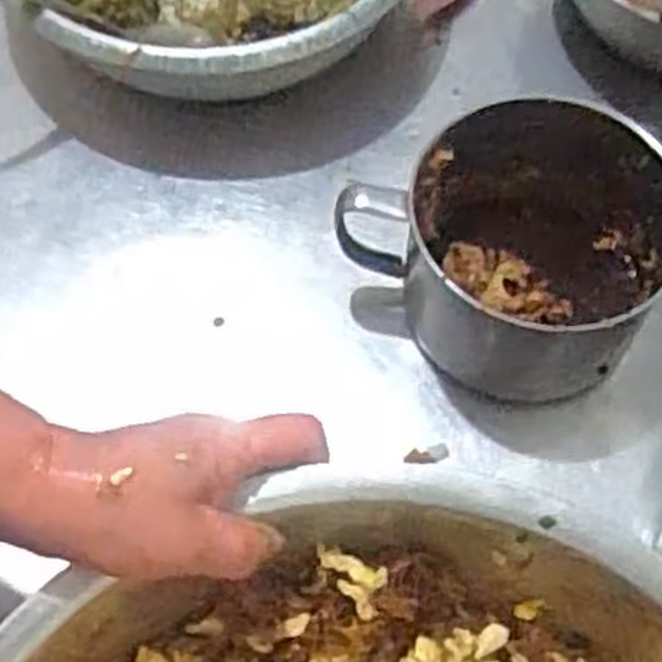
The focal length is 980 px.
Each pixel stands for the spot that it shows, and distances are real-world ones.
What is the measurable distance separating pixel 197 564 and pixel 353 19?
0.344 metres

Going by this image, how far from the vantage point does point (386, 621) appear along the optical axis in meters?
0.443

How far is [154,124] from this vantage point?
2.253ft

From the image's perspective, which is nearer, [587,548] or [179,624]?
[587,548]

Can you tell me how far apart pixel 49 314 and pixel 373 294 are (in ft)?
0.639

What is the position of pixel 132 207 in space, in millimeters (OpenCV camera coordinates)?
(-123, -76, 622)

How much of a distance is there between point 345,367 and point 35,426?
0.779 ft

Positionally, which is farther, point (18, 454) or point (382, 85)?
point (382, 85)

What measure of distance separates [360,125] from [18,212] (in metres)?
0.227

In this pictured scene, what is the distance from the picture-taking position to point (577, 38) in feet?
2.172

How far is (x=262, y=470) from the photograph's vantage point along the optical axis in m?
0.407

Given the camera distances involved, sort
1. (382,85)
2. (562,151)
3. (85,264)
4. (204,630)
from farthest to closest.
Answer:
(382,85)
(85,264)
(562,151)
(204,630)

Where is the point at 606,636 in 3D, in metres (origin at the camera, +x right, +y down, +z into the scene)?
(0.127, 0.141, 0.442)

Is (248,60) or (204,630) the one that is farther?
(248,60)

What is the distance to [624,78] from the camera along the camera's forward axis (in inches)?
25.40

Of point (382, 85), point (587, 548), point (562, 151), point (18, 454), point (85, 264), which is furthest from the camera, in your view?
point (382, 85)

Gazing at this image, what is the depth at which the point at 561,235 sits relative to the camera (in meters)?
0.588

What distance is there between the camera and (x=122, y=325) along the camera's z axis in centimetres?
59.7

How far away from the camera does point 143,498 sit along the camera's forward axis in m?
0.368

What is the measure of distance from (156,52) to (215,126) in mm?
117

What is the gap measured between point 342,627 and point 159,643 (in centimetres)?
8.2

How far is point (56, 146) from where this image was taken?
0.648 m

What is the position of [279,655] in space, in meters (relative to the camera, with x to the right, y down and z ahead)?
(-0.023, 0.147, 0.441)
